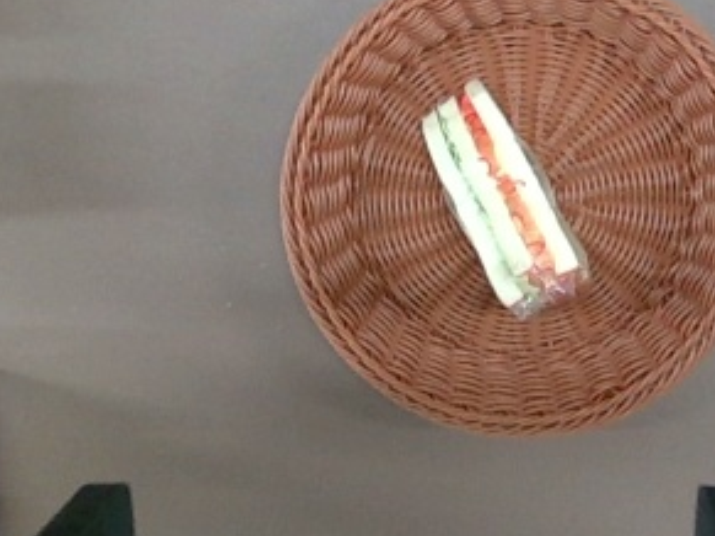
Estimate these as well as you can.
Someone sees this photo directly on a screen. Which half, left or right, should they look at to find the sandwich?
right
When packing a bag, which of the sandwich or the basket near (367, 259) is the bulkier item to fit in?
the basket
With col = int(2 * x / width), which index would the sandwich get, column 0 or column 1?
column 1
